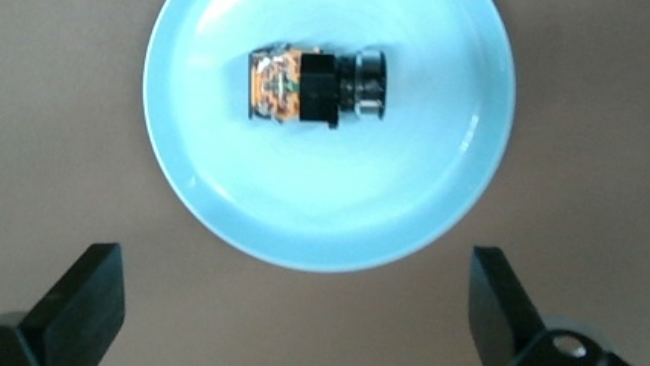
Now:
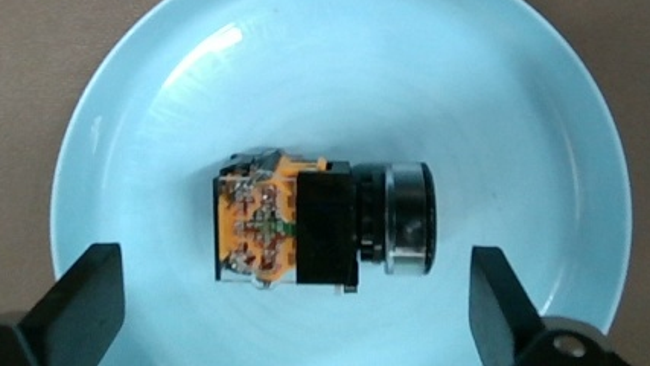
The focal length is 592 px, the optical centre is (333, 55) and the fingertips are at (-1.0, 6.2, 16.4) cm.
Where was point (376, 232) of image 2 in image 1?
[349, 91]
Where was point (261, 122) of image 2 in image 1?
[278, 26]
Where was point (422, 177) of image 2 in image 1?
[379, 59]
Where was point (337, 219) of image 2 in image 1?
[325, 82]
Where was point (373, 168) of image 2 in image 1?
[350, 54]
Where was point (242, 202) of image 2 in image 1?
[266, 69]
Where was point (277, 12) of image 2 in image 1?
out of view
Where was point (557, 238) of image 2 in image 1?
[471, 106]
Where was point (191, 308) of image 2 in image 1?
[232, 137]
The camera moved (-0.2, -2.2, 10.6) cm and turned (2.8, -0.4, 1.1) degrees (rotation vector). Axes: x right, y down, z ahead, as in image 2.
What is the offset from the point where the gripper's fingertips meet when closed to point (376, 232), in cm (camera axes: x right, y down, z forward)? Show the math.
Same point in image 1: (349, 91)
Lens distortion: small
Corrected for the turn = (349, 91) rotated by (-2.8, 0.4, -1.1) degrees = (354, 120)
Parallax in y = 120 − 232 = -112 px
Pixels from centre = 120 − 55 = 65 px
Depth = (focal length × move down − pixels from centre × move ahead) ÷ parallax = (592 × (-2.2) − 65 × 10.6) ÷ (-112) = (-1302.4 − 689) ÷ (-112) = -1991.4 ÷ (-112) = 17.8 cm
Right of the camera = (x − centre x) × depth ÷ focal length = (376 − 333) × 17.8 ÷ 592 = 1.3 cm
Down from the camera = (y − centre y) × depth ÷ focal length = (232 − 55) × 17.8 ÷ 592 = 5.3 cm
Offset = (right, down, depth) − fingertips = (1.3, 5.3, 17.8) − (-1.0, 6.2, 16.4) = (2.3, -0.9, 1.4) cm
Would the fingertips close on that exact spot? maybe
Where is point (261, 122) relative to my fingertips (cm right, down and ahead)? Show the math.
Same point in image 1: (278, 26)
Lens distortion: small
Corrected for the turn = (278, 26) rotated by (-2.8, 0.4, -1.1) degrees = (282, 56)
Parallax in y = 56 − 122 = -66 px
Pixels from centre = 56 − 55 = 1 px
Depth = (focal length × move down − pixels from centre × move ahead) ÷ parallax = (592 × (-2.2) − 1 × 10.6) ÷ (-66) = (-1302.4 − 10.6) ÷ (-66) = -1313 ÷ (-66) = 19.9 cm
Right of the camera = (x − centre x) × depth ÷ focal length = (261 − 333) × 19.9 ÷ 592 = -2.4 cm
Down from the camera = (y − centre y) × depth ÷ focal length = (122 − 55) × 19.9 ÷ 592 = 2.3 cm
Offset = (right, down, depth) − fingertips = (-2.4, 2.3, 19.9) − (-1.0, 6.2, 16.4) = (-1.4, -3.9, 3.5) cm
Would the fingertips close on that exact spot? no
